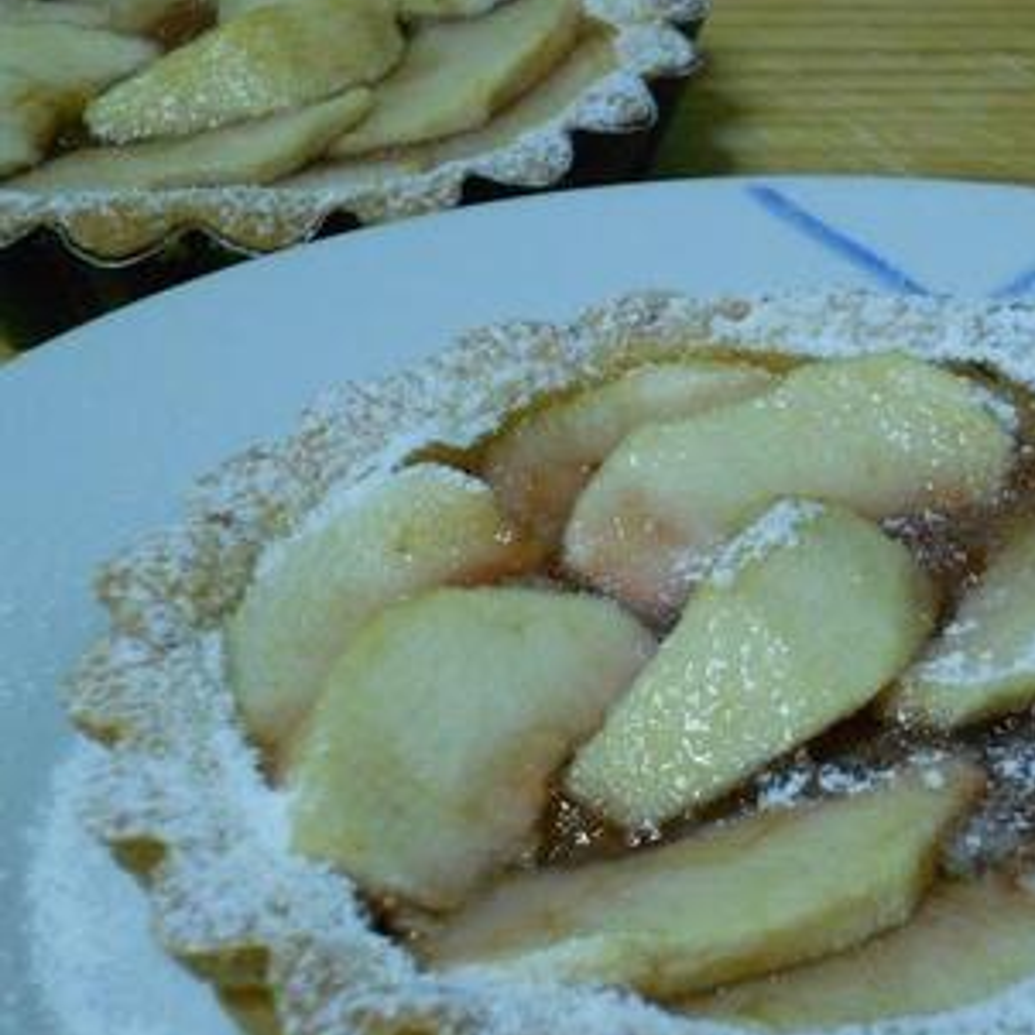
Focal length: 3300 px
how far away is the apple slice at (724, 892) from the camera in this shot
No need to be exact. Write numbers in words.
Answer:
twenty-seven centimetres
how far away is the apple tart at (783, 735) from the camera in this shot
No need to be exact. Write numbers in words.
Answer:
twenty-eight centimetres
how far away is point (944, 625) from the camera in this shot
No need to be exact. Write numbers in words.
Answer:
thirty centimetres
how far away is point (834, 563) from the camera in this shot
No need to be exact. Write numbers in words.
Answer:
thirty centimetres
